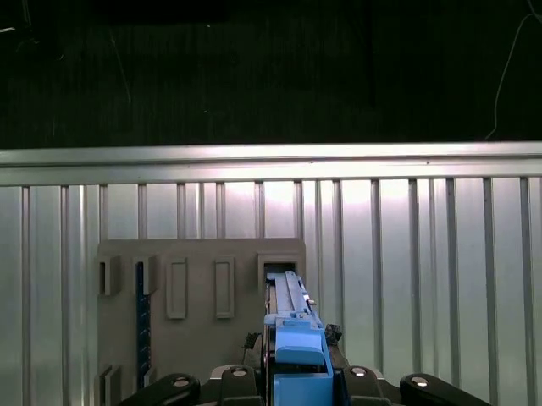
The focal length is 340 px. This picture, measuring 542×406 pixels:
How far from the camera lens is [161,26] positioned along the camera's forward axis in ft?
3.757

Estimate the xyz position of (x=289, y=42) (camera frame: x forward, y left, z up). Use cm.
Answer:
(115.4, -6.2, 56.8)

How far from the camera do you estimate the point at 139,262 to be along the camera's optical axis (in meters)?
0.308

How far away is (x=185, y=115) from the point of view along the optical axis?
114.1cm

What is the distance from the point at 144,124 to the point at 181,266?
37.35 inches

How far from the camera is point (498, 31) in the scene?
3.881 feet

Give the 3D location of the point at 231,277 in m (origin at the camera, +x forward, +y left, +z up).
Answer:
(0.323, 0.038, -0.069)

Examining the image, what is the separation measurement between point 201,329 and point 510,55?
55.96 inches

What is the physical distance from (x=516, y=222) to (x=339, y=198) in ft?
0.620

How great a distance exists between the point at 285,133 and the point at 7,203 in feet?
2.967

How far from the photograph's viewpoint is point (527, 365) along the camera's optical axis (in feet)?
1.131

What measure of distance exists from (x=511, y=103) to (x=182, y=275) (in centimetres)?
133.9

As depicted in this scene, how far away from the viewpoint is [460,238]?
0.346 meters

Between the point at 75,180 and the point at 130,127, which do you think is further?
the point at 130,127

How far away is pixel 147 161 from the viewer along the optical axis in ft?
1.107

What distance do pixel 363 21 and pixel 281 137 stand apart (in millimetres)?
502

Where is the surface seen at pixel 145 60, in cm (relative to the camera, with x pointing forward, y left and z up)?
(114.2, 43.3, 50.3)

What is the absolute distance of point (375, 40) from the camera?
116.1cm

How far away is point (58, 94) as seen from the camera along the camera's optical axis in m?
1.134

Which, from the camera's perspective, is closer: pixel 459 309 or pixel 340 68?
pixel 459 309

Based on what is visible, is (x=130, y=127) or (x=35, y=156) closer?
(x=35, y=156)
